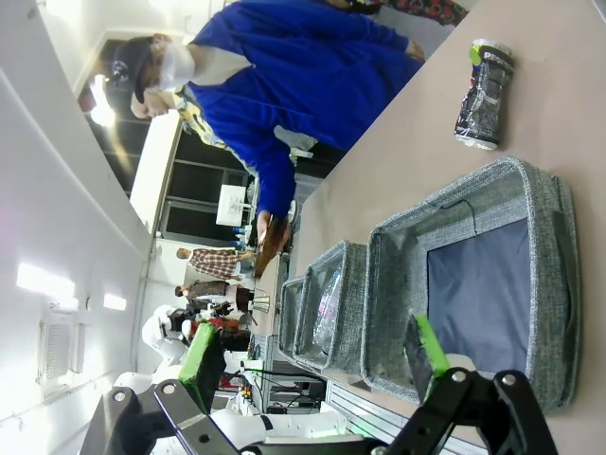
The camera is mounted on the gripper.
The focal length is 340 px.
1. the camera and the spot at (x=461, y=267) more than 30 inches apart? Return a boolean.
false
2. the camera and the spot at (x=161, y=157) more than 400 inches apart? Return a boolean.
false
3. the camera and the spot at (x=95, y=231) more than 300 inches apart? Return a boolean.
false
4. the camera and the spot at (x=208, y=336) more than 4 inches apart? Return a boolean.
true
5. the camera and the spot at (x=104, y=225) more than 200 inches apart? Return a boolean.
false
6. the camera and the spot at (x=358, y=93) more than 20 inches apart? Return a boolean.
true
